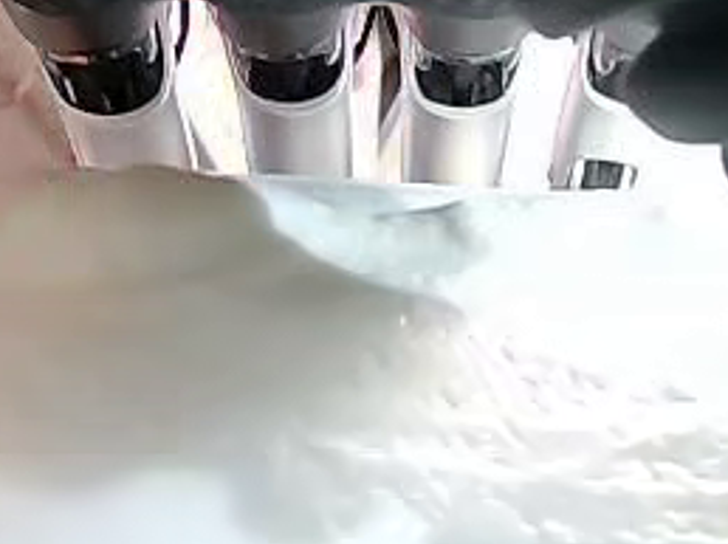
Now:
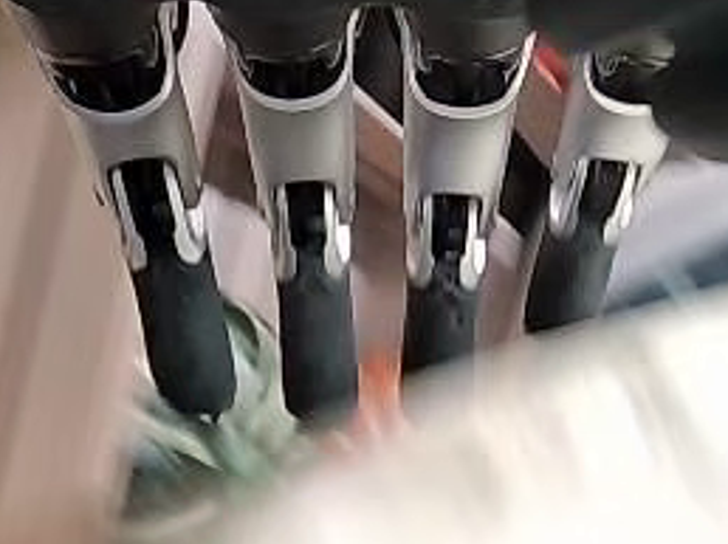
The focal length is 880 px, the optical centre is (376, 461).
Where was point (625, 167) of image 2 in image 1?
on the gripper
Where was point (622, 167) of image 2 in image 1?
on the gripper
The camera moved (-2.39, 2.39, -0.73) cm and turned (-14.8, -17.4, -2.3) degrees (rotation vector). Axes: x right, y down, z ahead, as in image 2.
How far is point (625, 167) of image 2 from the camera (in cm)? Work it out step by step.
In image 1: it moves with the camera, so can't triangulate
Depth ≈ 14.0 cm
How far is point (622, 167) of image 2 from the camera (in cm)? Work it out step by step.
In image 1: it moves with the camera, so can't triangulate
Depth ≈ 14.0 cm
